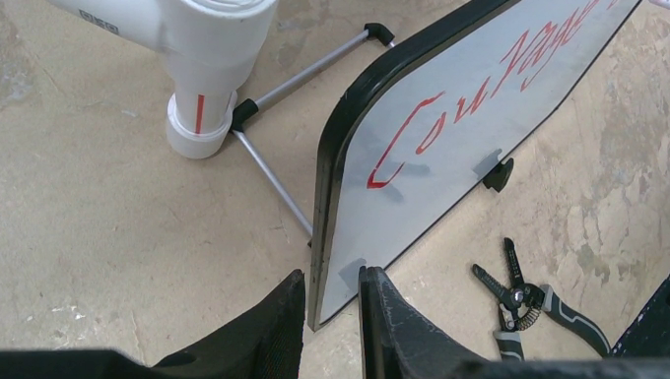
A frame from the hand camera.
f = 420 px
Pick the nearer of pixel (474, 102) and pixel (511, 133). Answer in a sentence.

Of pixel (474, 102) and pixel (511, 133), the camera is closer to pixel (474, 102).

How much further from the camera does pixel (526, 193) appear to be than pixel (252, 95), in inches? Answer in a sentence.

The distance from the camera to pixel (526, 193) exceeds that to pixel (252, 95) by 2.9 inches.

Please estimate how far pixel (100, 333) lies from pixel (7, 154). Measure in inches. Answer in a sentence.

A straight line from pixel (100, 333) to pixel (7, 154) would be 4.4 inches long.

Please tell me the depth of pixel (100, 333) as seen from the camera. Measure in inches. Answer in a sentence.

From the viewpoint of this photo, pixel (100, 333) is 9.5 inches away.

Please tell me the depth of pixel (358, 217) as seen from the camera. Measure in inches. Answer in a sentence.

The distance from the camera to pixel (358, 217) is 5.7 inches.

How far from pixel (252, 95) is pixel (526, 193), in inches? Answer in a sentence.

The actual distance between pixel (526, 193) and pixel (252, 95) is close to 9.9 inches.

Estimate the camera's range to pixel (7, 154). Measure in inches. Answer in a sentence.

The distance between the lens and pixel (7, 154) is 9.6 inches.

Give the 3D distance separating pixel (474, 102) and pixel (358, 217). Measure in inches. Answer in a sentence.

The distance from pixel (474, 102) to pixel (358, 217) is 2.4 inches.

